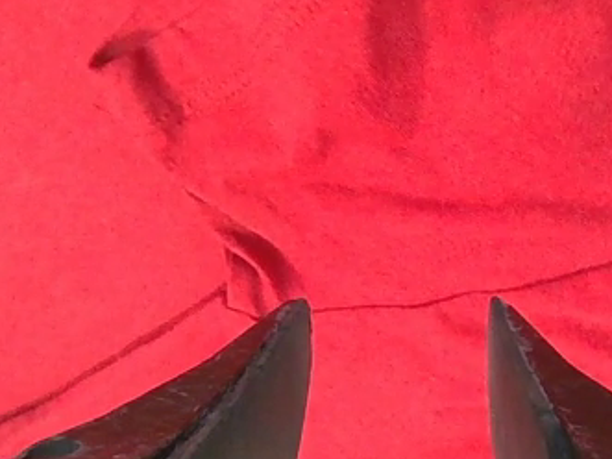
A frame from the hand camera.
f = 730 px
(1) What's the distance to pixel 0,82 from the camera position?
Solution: 26.3 centimetres
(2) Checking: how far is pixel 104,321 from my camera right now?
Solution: 30.5 centimetres
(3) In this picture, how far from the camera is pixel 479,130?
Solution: 20.5 centimetres
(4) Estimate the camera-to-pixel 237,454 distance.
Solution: 9.5 centimetres
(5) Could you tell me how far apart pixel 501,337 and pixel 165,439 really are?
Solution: 6.1 centimetres
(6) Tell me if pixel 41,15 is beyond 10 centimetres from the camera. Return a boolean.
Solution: True
